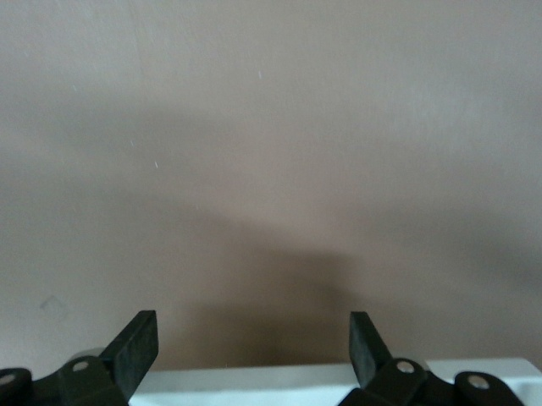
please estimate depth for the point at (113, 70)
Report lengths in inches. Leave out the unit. 9.9
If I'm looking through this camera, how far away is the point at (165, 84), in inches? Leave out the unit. 10.0
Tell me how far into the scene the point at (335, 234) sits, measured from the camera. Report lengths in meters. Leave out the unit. 0.280
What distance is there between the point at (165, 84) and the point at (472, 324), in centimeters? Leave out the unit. 33.8
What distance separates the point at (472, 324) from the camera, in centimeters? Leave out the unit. 29.8
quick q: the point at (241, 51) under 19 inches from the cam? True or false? true
